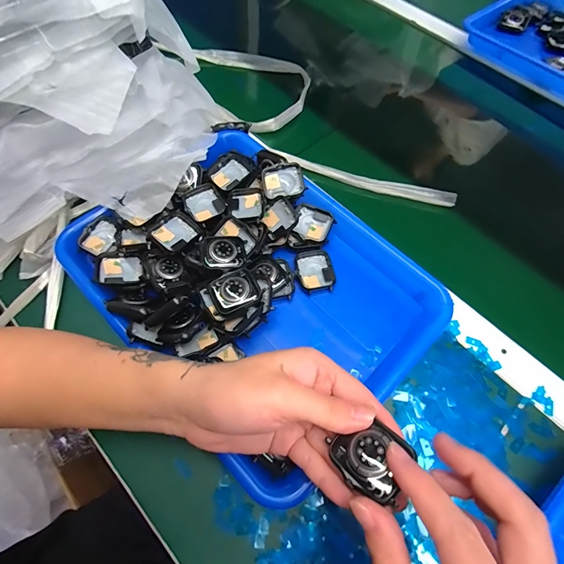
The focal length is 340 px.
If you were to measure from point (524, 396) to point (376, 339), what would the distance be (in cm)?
14.2

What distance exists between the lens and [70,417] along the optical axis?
25.1cm

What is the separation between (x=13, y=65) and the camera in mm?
254

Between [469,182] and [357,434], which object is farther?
[469,182]

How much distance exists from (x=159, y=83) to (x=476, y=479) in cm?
40.6

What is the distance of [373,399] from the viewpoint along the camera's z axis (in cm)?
21.4

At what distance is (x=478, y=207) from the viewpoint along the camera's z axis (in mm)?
1115

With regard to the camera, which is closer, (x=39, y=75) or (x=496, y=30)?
(x=39, y=75)

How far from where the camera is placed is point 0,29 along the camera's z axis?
0.23m

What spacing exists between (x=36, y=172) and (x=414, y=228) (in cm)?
40.8

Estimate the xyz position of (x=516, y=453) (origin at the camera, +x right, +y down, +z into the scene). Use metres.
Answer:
(0.203, 0.148, 0.292)

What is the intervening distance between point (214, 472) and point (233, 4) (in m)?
0.94

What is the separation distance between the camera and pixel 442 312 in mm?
317

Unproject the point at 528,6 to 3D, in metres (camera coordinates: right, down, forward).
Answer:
(0.415, -0.463, 0.567)

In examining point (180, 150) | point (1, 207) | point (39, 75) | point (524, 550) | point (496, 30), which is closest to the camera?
point (524, 550)

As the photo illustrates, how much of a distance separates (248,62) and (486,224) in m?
0.94

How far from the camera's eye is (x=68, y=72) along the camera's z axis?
0.28 metres

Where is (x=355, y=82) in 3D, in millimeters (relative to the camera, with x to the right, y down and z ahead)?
(176, -477, 808)

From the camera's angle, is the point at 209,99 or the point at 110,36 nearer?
the point at 110,36

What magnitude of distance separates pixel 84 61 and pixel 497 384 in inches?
18.16

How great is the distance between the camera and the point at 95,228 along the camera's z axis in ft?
1.15

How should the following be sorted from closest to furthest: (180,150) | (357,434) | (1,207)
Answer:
(357,434) → (1,207) → (180,150)

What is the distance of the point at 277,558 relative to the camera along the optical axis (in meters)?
0.26
